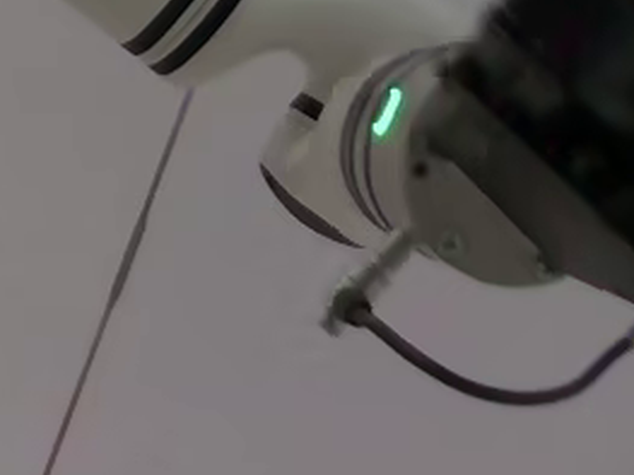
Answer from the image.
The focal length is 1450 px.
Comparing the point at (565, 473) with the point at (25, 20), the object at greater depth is the point at (565, 473).
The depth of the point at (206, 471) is 75.9 centimeters.
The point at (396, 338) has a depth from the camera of 75.8 centimeters.
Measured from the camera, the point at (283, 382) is 76.2 centimeters away.
